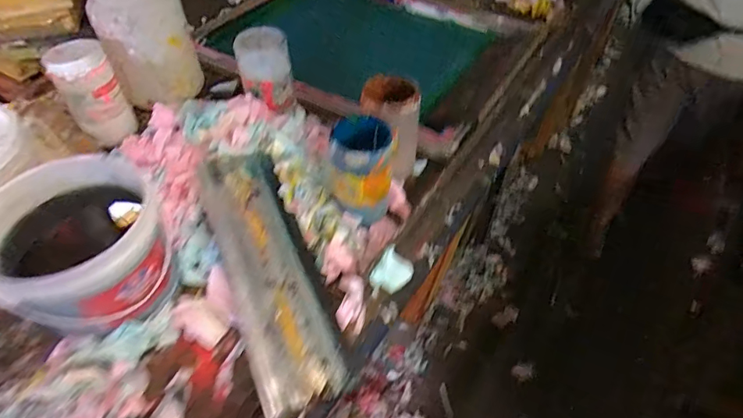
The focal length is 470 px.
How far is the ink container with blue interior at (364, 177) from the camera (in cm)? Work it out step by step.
Opposite edges: (366, 115), (363, 225)
Actual size ≈ 17.1 cm
Apparent size = √((366 − 363)² + (225 − 115)²) = 110 px
Depth = focal length × actual size ÷ apparent size = 470 × 17.1 ÷ 110 = 73.1 cm
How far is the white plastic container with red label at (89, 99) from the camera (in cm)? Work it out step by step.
Opposite edges: (63, 42), (119, 143)
Actual size ≈ 21.4 cm
Apparent size = √((119 − 63)² + (143 − 42)²) = 115 px
Depth = focal length × actual size ÷ apparent size = 470 × 21.4 ÷ 115 = 87.5 cm
